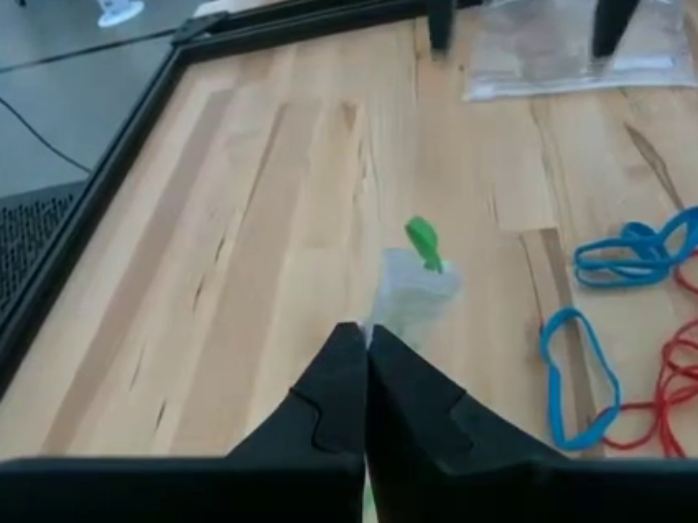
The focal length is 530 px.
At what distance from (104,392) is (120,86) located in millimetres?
2629

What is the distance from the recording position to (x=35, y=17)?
3.747 metres

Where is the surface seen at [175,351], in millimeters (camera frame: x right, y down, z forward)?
(-112, 58, 336)

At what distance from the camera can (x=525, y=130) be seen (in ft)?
1.313

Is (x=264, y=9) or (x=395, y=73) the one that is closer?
(x=395, y=73)

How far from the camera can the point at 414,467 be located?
0.070 metres

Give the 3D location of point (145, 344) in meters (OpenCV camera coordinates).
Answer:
(-0.135, 0.055, 0.346)

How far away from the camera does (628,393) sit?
0.257 meters

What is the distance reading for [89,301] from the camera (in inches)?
15.20

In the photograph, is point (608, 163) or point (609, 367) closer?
point (609, 367)

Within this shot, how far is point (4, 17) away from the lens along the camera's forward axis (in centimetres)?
392.4

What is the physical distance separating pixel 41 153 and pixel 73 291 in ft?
7.494

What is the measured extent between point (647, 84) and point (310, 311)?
0.982 feet

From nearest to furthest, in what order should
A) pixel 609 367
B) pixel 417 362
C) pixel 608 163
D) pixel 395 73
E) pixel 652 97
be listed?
pixel 417 362
pixel 609 367
pixel 608 163
pixel 652 97
pixel 395 73

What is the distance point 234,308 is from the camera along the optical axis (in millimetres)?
350

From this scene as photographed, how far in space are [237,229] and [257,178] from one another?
0.059 m

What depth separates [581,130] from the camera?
38.6 centimetres

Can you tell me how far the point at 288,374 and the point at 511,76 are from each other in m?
0.307

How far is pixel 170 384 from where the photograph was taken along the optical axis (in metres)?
0.319

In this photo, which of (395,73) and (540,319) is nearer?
(540,319)

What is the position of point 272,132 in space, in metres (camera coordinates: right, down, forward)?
(-0.070, -0.117, 0.480)

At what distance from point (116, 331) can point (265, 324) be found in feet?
0.367

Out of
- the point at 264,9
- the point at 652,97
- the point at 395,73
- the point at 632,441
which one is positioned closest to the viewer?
the point at 632,441
